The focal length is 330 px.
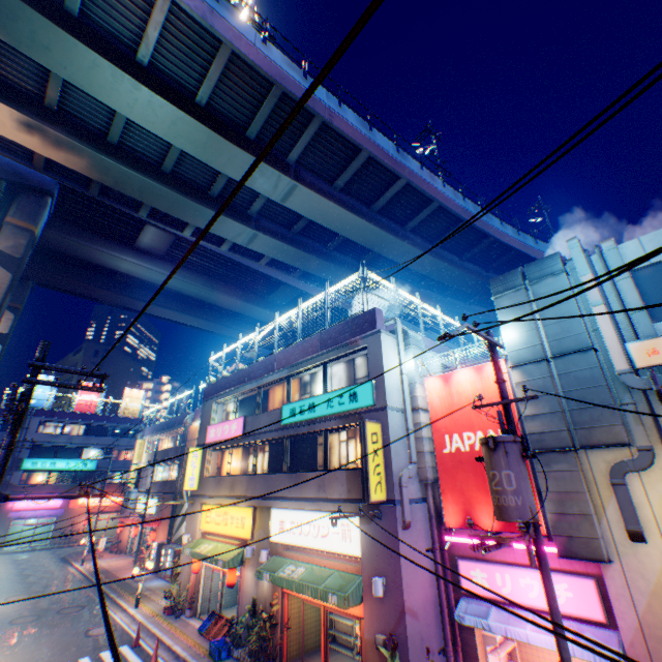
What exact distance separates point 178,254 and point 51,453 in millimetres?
34253

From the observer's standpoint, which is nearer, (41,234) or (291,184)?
(291,184)

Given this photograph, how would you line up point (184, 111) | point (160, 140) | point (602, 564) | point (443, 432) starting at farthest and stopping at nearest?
point (160, 140) > point (184, 111) > point (443, 432) > point (602, 564)

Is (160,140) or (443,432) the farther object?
(160,140)

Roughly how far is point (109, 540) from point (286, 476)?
1711 inches

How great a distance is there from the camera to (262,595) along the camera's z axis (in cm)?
1423

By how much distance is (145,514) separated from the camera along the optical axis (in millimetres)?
26547

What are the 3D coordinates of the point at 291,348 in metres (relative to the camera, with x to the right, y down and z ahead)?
(-2.07, 0.89, 17.20)

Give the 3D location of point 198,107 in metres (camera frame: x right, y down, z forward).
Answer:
(-6.86, -11.56, 17.09)

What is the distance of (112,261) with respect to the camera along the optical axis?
29.0 m

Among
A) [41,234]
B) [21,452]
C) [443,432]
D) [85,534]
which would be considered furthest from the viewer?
[85,534]

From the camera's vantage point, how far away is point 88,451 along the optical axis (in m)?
45.8

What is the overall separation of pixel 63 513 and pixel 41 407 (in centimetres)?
1404

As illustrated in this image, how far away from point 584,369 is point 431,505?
6352 millimetres

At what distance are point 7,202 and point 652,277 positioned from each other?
109 feet

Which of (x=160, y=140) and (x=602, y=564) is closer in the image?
(x=602, y=564)

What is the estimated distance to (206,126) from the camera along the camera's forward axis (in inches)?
671

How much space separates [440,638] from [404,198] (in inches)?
919

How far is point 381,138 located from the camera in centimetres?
2162

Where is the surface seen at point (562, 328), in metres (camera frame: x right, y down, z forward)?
(6.73, -0.08, 9.63)

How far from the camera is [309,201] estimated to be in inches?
851

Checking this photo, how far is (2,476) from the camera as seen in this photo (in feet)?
25.3

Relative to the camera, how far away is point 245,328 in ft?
141
